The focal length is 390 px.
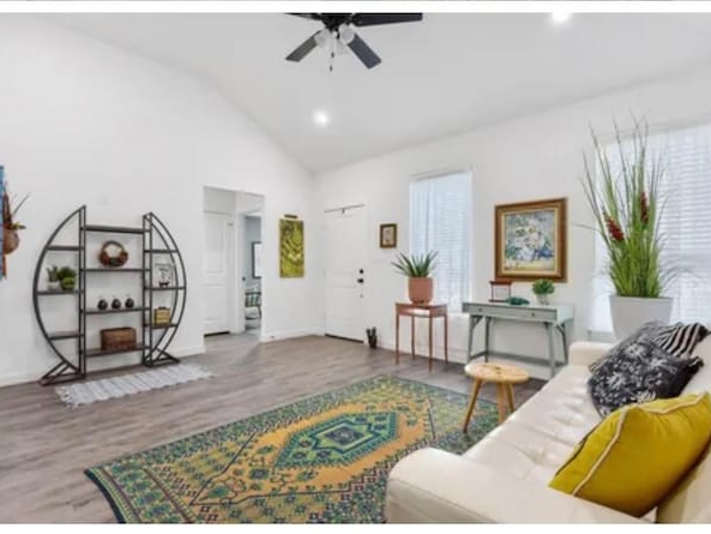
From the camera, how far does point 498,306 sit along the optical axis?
372 centimetres

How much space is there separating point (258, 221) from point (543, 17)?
6.02 metres

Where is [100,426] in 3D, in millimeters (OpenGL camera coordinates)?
(-1794, -1121, -2762)

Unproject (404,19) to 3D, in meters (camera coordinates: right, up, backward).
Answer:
(0.33, 1.65, -2.58)

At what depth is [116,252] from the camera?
4.37 metres

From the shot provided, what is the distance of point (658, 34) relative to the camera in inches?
112

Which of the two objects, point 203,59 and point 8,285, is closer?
point 8,285

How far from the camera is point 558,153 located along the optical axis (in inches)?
148

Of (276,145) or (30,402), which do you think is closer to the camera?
(30,402)

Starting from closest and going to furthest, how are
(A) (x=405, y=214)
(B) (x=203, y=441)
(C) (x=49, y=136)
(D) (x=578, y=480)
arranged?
(D) (x=578, y=480) → (B) (x=203, y=441) → (C) (x=49, y=136) → (A) (x=405, y=214)

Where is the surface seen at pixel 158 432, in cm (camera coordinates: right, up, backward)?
(-133, -112, -266)

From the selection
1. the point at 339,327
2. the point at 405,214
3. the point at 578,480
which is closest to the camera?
the point at 578,480

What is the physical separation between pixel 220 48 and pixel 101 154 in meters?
1.73

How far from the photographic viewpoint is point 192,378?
3896mm

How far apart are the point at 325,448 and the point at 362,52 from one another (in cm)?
280

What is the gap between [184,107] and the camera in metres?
4.84

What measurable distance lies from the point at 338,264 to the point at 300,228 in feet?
2.81

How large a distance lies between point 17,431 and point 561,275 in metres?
4.56

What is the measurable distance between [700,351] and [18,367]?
5233 mm

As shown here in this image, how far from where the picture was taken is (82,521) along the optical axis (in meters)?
1.74

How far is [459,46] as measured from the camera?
135 inches

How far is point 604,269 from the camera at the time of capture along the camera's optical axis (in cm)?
351

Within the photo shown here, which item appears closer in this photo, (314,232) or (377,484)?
(377,484)
